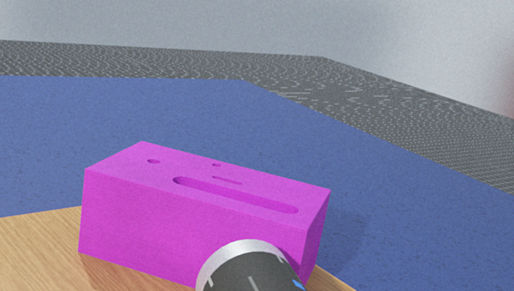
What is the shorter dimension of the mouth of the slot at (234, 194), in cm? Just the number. 1.7
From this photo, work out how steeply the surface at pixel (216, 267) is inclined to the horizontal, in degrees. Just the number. 51
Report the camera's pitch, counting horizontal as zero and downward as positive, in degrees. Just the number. 17
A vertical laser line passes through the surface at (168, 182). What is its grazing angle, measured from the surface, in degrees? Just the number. 90
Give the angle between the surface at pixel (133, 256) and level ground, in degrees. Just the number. 90
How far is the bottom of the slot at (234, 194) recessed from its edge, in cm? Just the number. 0.7
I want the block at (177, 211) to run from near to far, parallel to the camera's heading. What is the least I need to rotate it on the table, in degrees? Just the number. 76
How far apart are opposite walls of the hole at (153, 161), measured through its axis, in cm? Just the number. 1.0
